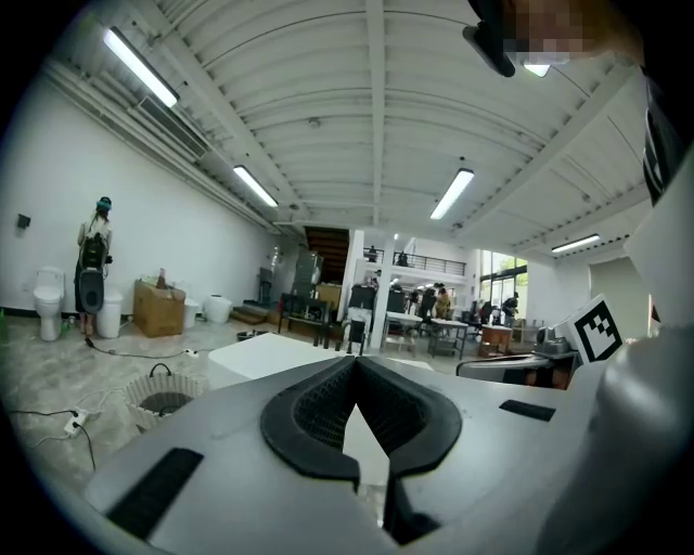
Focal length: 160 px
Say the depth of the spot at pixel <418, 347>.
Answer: Maybe 148.5 inches.
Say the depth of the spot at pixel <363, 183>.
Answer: Maybe 102.4 inches.
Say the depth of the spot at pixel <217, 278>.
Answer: Maybe 124.4 inches.
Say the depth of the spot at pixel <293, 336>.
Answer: Maybe 127.4 inches.
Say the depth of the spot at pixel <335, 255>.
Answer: Maybe 199.9 inches.
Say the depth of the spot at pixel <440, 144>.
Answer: Maybe 59.5 inches.
